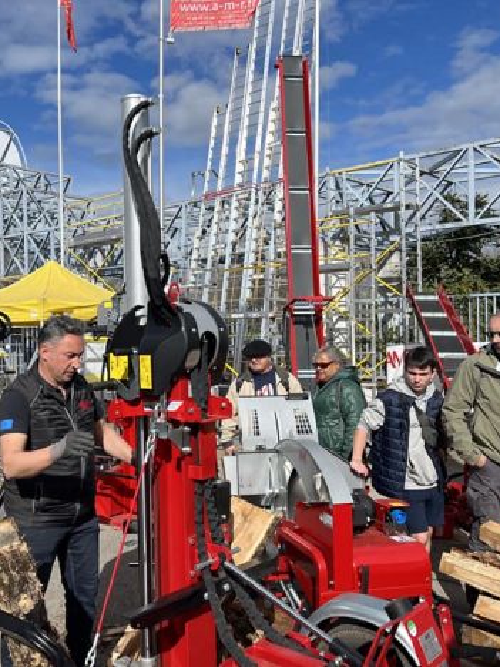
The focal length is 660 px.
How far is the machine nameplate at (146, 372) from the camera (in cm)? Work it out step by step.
Endpoints: (145, 354), (146, 390)
Actual span ≈ 13.0 cm
Span in pixels = √((146 − 145)² + (390 − 354)²) = 36 px
Distance from the camera = focal length × actual span ÷ span in pixels = 660 × 13.0 ÷ 36 = 238.3 cm
